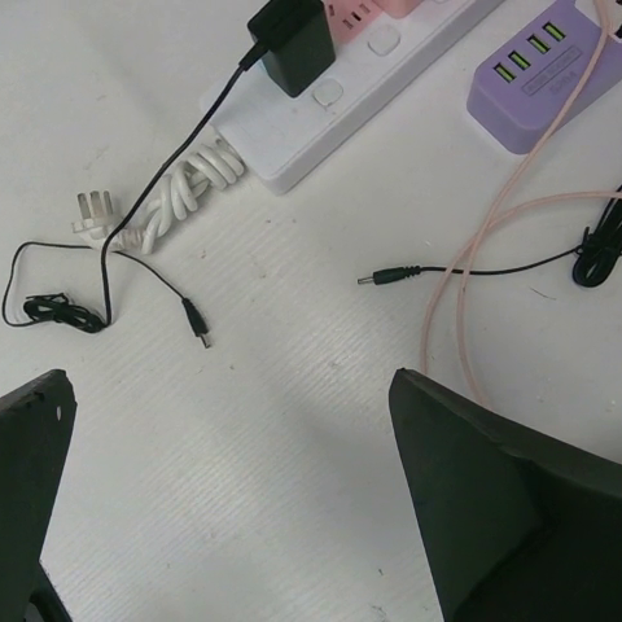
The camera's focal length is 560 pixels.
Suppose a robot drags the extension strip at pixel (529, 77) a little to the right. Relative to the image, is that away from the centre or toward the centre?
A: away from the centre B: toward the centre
A
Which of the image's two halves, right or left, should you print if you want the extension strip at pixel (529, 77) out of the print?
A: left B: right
A
